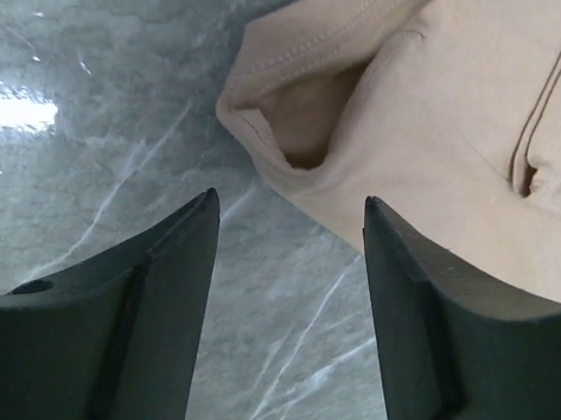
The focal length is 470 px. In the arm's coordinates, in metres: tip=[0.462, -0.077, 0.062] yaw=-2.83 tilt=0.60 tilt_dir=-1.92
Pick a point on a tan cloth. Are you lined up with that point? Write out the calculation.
Tan cloth: at (485, 76)
Where the gripper would land, going straight down: (261, 164)
Error right in the image ≈ 0.114 m
Error up in the image ≈ 0.020 m
Image right, in the arm's axes = (cos(yaw), sin(yaw)) = (cos(-2.83), sin(-2.83)) = (-0.952, -0.307)
Image up, in the arm's axes = (-sin(yaw), cos(yaw)) = (0.307, -0.952)
Move = error right × image right + error up × image up = 0.114 × (-0.952, -0.307) + 0.020 × (0.307, -0.952) = (-0.102, -0.054) m
Goal = tip + move = (0.462, -0.077) + (-0.102, -0.054) = (0.360, -0.131) m
Distance to move = √((-0.102)² + (-0.054)²) = 0.115 m
Lined up (within 0.02 m)? 0.115 ≥ 0.02, so no
